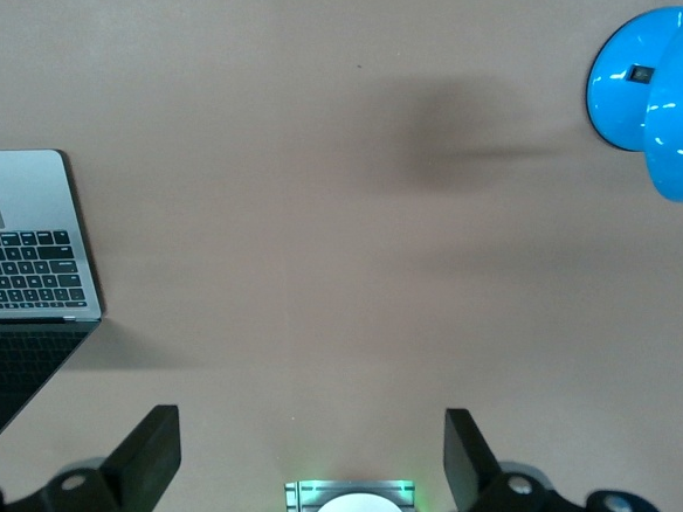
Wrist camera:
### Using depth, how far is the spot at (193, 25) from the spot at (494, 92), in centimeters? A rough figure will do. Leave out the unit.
32

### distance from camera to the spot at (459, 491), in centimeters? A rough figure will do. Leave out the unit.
13

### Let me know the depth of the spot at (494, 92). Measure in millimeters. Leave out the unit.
478

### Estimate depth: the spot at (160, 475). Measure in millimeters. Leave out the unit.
136

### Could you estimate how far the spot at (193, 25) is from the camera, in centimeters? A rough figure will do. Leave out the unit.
45

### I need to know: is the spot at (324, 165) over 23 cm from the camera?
Yes.

